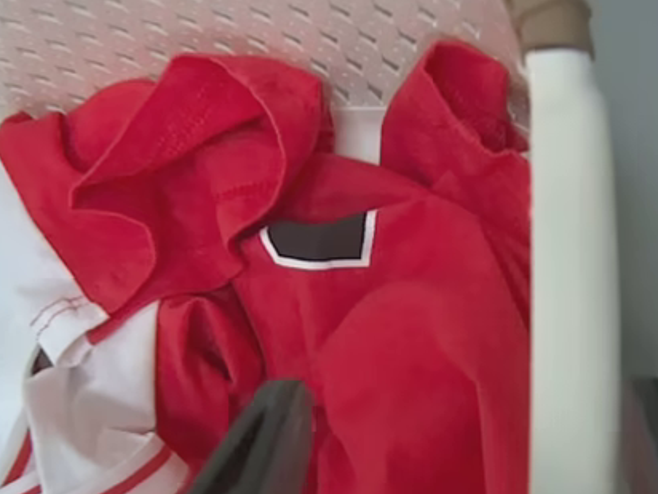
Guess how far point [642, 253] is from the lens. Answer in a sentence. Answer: From the lens, point [642, 253] is about 0.219 m away.
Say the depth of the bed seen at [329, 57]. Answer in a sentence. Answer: The camera can't see the bed from here.
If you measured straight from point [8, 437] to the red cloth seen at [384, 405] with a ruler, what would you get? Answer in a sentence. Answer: The estimated distance from the red cloth seen at [384, 405] to point [8, 437] is 0.132 m.
